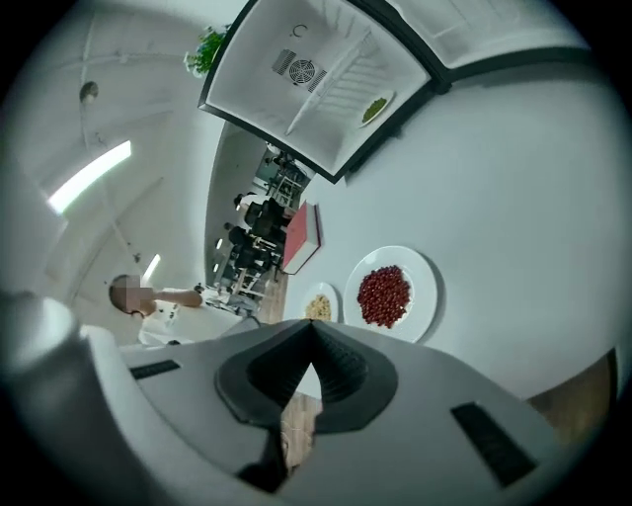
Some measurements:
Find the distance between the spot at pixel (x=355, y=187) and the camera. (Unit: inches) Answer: 15.6
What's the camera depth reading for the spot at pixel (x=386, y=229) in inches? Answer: 9.8
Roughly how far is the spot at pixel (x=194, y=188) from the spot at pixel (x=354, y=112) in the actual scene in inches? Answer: 140.4
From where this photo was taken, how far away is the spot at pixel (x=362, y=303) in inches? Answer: 8.9
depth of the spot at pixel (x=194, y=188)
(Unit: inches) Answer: 101.0
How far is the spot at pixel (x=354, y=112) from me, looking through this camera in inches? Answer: 16.1
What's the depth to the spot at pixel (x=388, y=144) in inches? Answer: 12.8
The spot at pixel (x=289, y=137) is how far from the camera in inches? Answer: 14.2
